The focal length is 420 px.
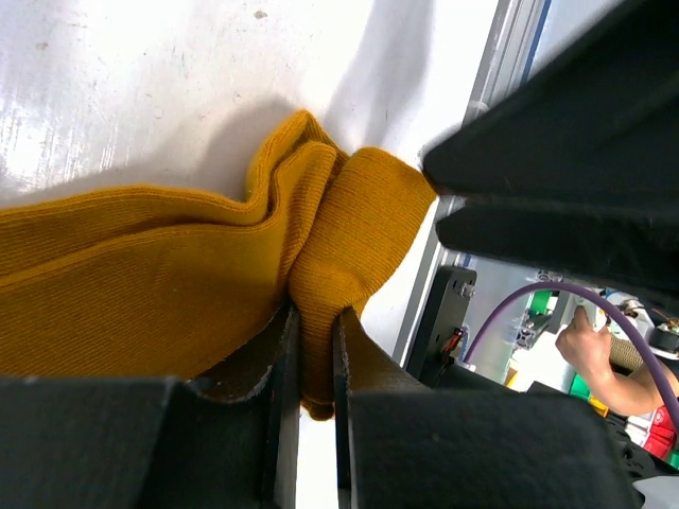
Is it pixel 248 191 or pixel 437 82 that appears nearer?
pixel 248 191

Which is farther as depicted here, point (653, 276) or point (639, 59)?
point (653, 276)

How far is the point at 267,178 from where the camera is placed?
0.385 feet

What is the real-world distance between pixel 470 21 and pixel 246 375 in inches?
8.57

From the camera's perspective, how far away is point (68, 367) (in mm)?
92

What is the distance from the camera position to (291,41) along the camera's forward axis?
0.399ft

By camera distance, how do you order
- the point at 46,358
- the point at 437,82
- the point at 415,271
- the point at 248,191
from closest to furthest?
the point at 46,358 < the point at 248,191 < the point at 437,82 < the point at 415,271

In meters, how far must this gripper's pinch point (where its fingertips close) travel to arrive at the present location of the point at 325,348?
0.03

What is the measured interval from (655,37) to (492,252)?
0.08 m

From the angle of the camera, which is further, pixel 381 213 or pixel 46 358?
pixel 381 213

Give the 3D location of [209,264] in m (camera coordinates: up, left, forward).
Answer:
(-0.002, 0.034, 0.111)

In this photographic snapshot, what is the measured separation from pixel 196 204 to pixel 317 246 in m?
0.04

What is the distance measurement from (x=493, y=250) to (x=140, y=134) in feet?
0.40

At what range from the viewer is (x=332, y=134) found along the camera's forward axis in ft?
0.49

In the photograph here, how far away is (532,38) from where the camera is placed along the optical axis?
0.980ft

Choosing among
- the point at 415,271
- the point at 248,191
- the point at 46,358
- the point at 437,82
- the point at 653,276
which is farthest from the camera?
the point at 415,271

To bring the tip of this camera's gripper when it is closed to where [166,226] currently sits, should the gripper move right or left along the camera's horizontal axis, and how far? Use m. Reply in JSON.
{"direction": "left", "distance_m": 0.035}

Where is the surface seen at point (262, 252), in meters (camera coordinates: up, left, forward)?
(0.001, 0.022, 0.119)

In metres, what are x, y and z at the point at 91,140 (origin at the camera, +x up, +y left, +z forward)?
(0.024, 0.052, 0.086)

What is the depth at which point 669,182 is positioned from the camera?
91 mm

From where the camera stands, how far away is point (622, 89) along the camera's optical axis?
0.330ft

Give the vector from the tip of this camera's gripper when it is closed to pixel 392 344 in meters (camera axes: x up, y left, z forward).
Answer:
(-0.037, -0.040, 0.110)

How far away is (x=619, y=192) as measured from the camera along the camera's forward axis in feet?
0.31

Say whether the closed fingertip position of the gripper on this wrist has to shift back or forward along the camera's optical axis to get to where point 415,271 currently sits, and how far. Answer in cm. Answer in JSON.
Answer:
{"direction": "forward", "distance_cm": 10.6}

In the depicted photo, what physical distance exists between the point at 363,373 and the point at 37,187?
2.90 inches

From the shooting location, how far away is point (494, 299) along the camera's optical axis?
1.503 feet
